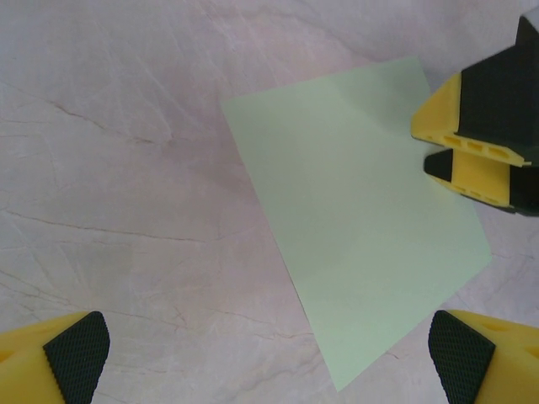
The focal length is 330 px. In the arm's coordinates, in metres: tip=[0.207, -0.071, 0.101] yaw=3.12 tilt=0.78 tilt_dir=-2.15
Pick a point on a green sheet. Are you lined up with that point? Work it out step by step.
Green sheet: at (379, 243)
Going straight down, the gripper lands at: (187, 300)
Gap right in the picture ≈ 0.132 m
Gap up in the picture ≈ 0.032 m
Picture right, in the arm's axes = (cos(yaw), sin(yaw)) = (cos(3.12), sin(3.12)) = (-1.000, 0.022)
Picture up, in the arm's axes = (-sin(yaw), cos(yaw)) = (-0.022, -1.000)
Move = gap right × picture right + gap up × picture up = 0.132 × (-1.000, 0.022) + 0.032 × (-0.022, -1.000) = (-0.133, -0.029) m
Target = tip + move = (0.207, -0.071) + (-0.133, -0.029) = (0.074, -0.100) m
Distance to move = √((-0.133)² + (-0.029)²) = 0.136 m
Lined up (within 0.02 m)? 0.136 ≥ 0.02, so no
